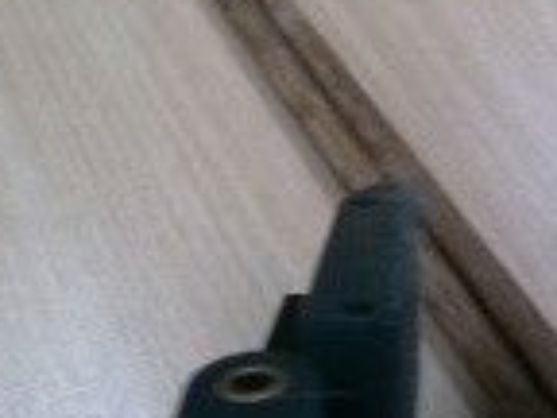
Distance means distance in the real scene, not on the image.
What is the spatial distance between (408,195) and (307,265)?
43mm

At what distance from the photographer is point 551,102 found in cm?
14.6

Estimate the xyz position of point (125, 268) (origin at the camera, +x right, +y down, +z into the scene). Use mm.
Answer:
(-24, 10, 145)

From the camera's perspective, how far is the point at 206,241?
0.144m

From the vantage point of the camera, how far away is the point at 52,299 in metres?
0.144

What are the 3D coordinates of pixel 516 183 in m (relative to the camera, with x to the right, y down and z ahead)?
(0.040, -0.004, 0.139)

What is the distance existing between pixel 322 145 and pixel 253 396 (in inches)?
3.29

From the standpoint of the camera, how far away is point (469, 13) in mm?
159

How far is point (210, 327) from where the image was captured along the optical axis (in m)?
0.136

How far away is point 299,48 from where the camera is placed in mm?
162

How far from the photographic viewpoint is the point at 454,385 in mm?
124

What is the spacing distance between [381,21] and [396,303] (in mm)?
98

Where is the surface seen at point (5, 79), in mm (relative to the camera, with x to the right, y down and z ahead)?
(-49, -24, 170)

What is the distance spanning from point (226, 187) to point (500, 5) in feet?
0.208

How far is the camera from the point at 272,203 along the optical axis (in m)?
0.146

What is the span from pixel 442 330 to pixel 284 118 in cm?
5.0

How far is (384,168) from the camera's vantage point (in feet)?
0.476

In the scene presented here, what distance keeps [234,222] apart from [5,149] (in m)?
0.045
